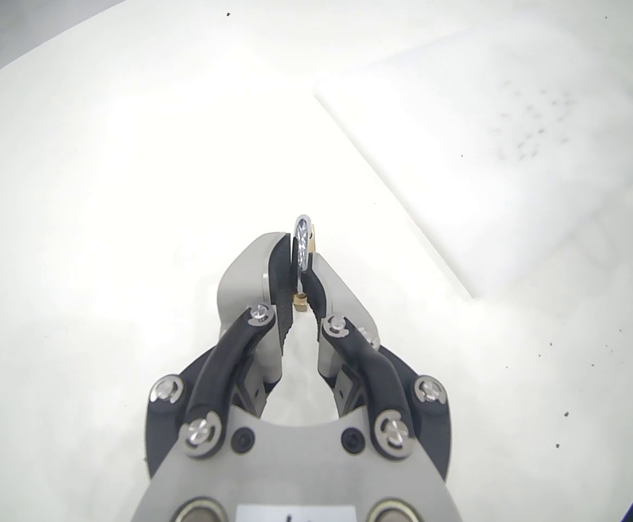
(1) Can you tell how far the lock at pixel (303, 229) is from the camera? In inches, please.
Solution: 4.9 in.
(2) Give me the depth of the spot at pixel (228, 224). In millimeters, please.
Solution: 172 mm.
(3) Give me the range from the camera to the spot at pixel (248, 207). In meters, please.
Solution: 0.176 m.
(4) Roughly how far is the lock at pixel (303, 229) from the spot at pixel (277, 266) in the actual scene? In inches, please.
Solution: 1.0 in.
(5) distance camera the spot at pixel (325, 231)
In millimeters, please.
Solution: 176 mm.
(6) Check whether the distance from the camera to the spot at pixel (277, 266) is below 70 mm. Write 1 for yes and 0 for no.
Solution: 0
